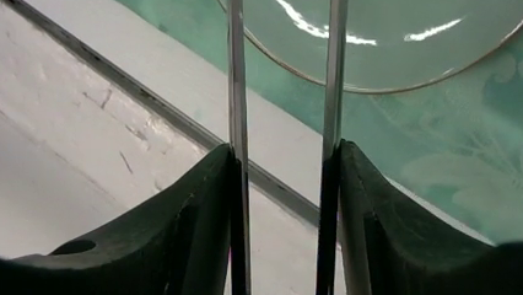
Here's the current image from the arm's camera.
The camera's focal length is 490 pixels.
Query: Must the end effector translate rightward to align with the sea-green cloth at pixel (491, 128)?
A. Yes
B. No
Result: A
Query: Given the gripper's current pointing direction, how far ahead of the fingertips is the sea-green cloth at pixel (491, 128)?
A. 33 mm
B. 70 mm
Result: B
